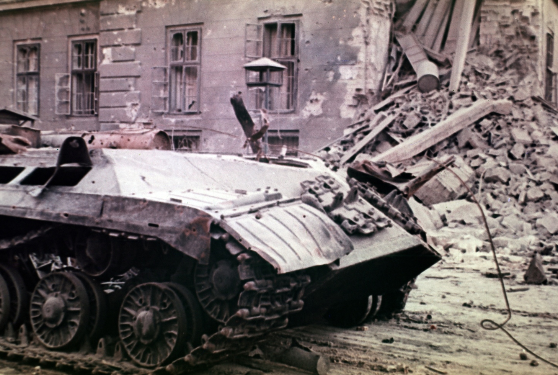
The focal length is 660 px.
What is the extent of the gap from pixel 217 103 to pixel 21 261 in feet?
32.8

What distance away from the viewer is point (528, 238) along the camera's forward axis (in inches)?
442

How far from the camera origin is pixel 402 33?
655 inches

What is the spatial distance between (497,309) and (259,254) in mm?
4135

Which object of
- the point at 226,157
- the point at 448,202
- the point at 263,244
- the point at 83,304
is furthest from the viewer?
the point at 448,202

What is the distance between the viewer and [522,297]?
8228mm

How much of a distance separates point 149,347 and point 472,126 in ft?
33.7

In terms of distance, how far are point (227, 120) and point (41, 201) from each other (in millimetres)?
10024

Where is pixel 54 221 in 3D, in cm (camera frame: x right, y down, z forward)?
(-195, 30, 575)

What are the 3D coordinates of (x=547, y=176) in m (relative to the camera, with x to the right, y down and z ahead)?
(5.26, -0.22, 12.77)

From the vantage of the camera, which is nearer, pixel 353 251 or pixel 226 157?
pixel 353 251

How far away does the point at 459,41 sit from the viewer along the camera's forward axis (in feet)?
50.5

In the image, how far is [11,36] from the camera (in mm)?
14842

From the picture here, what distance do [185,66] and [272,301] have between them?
1135cm

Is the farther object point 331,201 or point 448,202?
point 448,202

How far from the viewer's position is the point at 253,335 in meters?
4.90

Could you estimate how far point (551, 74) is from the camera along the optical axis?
16724 millimetres

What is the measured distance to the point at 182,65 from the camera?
15469 millimetres

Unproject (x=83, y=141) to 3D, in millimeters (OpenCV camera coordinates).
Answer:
(-1735, -408, 5856)

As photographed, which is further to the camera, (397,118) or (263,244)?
(397,118)

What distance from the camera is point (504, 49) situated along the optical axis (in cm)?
1520

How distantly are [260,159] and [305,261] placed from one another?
88.8 inches

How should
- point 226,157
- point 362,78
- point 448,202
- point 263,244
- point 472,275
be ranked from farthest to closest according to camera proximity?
1. point 362,78
2. point 448,202
3. point 472,275
4. point 226,157
5. point 263,244
